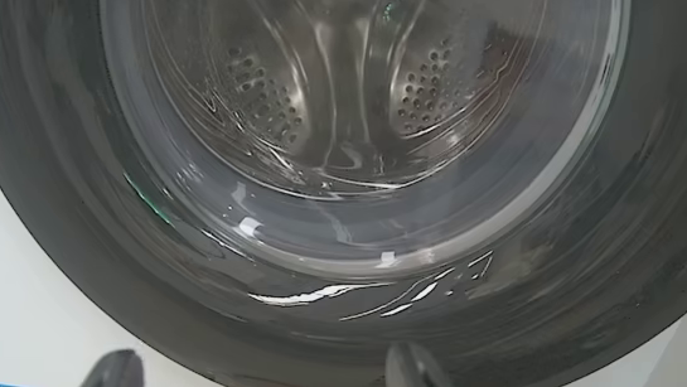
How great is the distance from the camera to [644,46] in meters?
0.402

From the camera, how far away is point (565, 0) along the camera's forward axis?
419 mm

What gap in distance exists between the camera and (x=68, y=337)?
48.8cm

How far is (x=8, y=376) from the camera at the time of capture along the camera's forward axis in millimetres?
507

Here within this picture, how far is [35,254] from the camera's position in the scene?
0.454 meters
